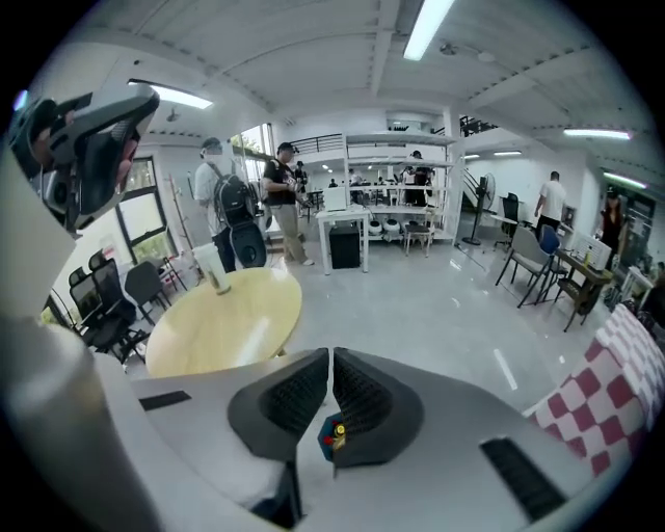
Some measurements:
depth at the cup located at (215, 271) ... 0.49 metres
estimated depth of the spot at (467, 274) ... 1.68 metres
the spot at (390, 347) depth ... 1.06 metres
